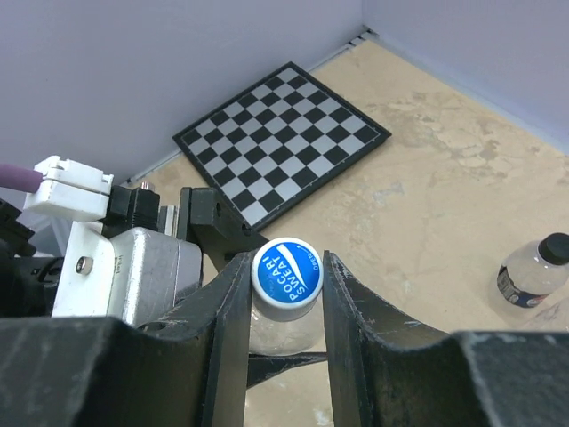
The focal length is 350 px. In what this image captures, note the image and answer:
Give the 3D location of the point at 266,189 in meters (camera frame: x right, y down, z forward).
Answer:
(-0.044, -0.050, 0.612)

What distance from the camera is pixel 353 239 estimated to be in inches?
21.98

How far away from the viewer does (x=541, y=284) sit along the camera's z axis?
1.237 ft

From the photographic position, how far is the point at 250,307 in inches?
3.59

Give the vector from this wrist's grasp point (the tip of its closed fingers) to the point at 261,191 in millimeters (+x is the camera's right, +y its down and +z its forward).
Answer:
(-50, -65, 463)

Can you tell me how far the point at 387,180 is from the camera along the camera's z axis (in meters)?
0.60

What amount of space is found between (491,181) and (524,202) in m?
0.06

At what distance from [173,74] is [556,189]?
69.0 cm

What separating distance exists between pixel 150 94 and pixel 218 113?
138 mm

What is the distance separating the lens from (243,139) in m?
0.69

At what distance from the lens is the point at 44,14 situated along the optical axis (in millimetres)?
497

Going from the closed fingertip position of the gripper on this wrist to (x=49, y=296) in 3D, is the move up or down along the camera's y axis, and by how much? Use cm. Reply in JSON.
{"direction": "down", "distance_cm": 2.0}

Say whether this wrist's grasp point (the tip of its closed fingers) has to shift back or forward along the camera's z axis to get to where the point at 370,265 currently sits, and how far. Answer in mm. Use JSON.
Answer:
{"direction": "forward", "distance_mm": 382}

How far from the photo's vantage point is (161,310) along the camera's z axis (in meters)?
0.10

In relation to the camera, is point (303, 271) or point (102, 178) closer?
point (102, 178)

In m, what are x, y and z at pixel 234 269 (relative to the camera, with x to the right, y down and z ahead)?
(-0.019, 0.017, 0.119)

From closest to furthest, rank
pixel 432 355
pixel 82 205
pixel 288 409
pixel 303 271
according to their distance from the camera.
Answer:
pixel 432 355
pixel 82 205
pixel 303 271
pixel 288 409

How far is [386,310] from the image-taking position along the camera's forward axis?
0.09 metres

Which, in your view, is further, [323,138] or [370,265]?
[323,138]

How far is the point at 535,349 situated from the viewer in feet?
0.11

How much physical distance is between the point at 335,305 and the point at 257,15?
2.412 ft

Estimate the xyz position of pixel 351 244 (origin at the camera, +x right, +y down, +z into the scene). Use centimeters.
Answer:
(9.5, 4.0, 55.5)

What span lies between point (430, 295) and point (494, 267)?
102 millimetres

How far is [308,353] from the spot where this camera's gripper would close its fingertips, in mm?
98

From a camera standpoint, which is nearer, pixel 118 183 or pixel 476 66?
pixel 476 66

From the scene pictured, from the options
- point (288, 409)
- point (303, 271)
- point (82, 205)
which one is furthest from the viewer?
point (288, 409)

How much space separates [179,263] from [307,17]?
788 mm
